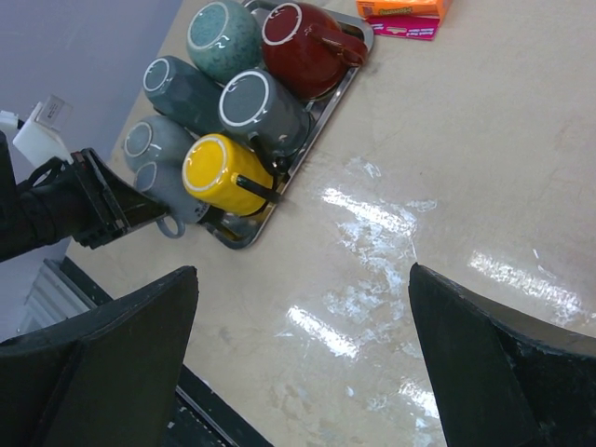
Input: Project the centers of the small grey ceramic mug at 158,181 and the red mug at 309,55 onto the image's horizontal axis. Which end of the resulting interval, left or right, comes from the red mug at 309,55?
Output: right
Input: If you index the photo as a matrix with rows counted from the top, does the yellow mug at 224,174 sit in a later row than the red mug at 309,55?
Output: yes
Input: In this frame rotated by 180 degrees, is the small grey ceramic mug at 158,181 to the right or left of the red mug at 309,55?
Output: right
